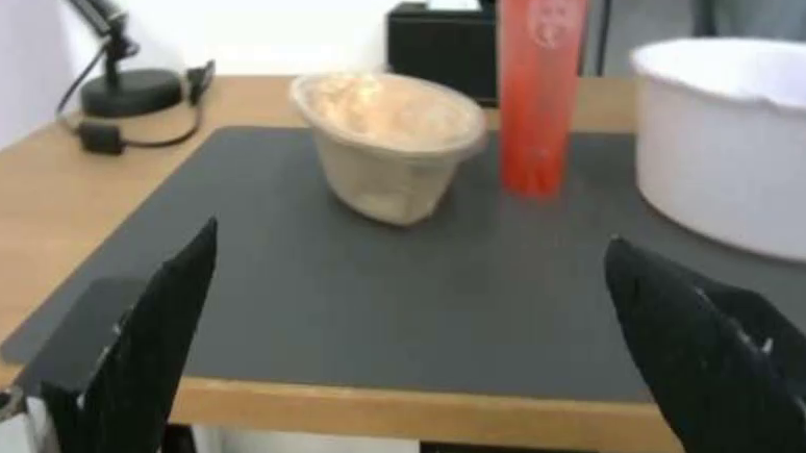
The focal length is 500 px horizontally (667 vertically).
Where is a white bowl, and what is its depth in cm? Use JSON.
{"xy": [393, 176], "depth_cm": 38.7}
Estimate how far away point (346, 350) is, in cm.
30.9
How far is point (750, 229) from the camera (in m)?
0.369
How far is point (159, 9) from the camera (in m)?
0.907
